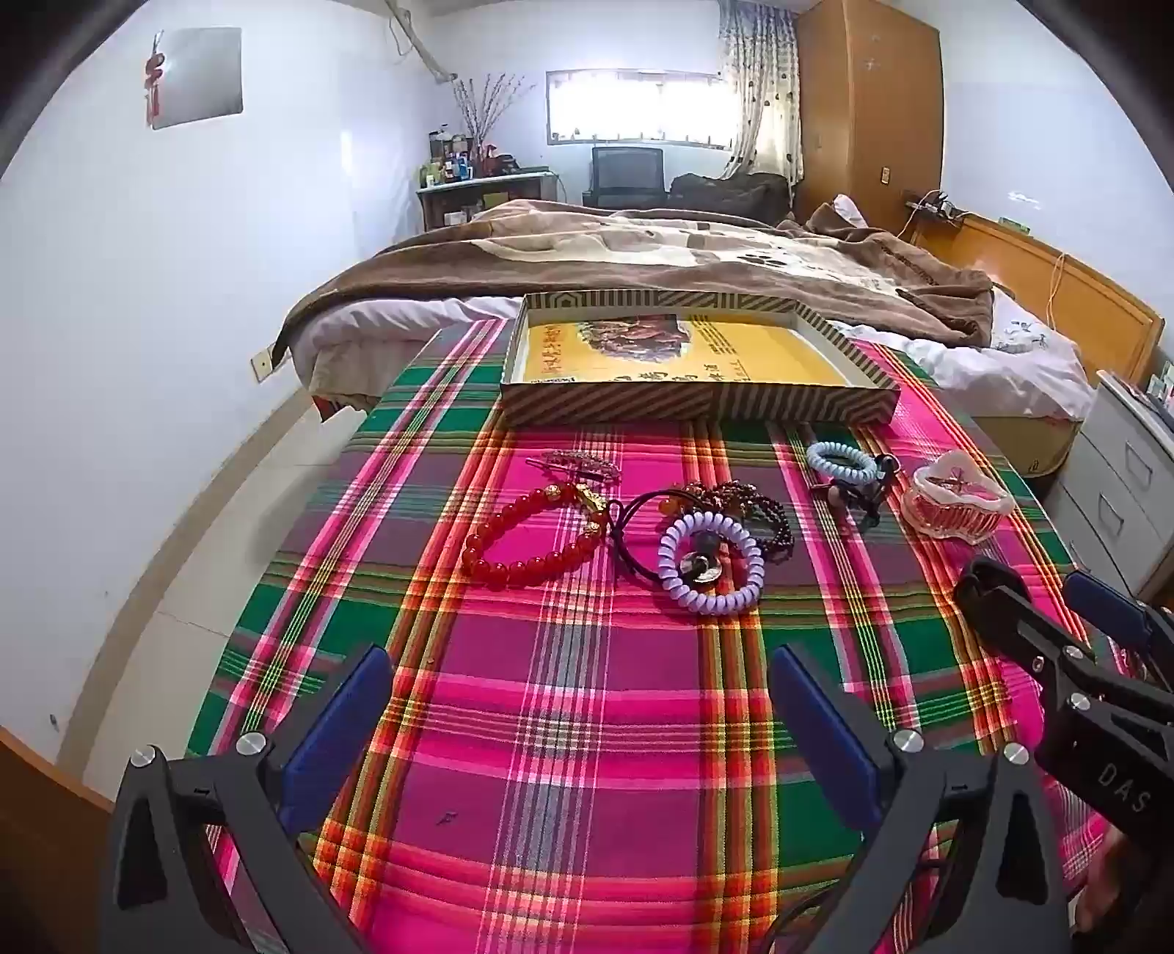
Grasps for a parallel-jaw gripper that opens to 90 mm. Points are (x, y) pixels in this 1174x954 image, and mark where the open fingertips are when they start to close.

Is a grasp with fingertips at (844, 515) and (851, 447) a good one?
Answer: Yes

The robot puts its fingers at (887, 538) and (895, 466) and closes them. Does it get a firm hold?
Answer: No

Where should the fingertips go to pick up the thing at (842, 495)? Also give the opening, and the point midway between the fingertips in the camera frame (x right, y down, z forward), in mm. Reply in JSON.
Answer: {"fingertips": [[840, 516], [843, 443]], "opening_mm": 88, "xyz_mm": [174, -26, 265]}

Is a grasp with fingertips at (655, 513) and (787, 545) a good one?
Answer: No

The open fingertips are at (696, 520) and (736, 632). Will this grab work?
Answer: Yes

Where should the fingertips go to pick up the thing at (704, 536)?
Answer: [[638, 552], [781, 592]]

